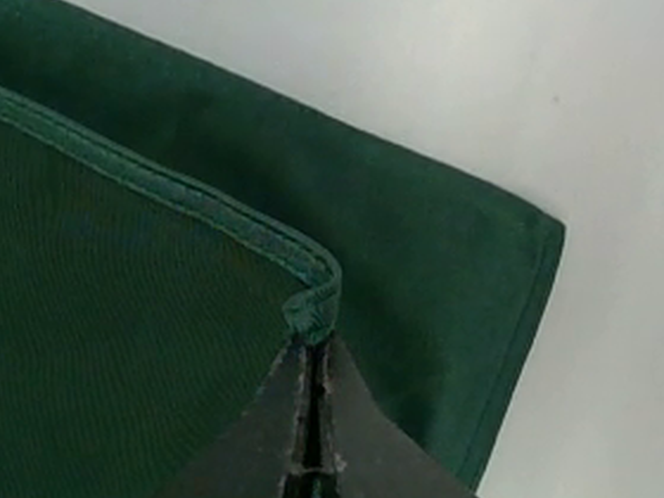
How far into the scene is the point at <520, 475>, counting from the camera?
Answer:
247mm.
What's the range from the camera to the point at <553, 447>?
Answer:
248mm.
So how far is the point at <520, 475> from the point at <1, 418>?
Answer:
134mm.
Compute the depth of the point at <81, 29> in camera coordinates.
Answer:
232mm.
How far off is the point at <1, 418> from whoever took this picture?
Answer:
229mm.
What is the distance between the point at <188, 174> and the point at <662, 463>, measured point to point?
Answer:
148mm.
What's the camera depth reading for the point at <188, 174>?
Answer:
233mm.
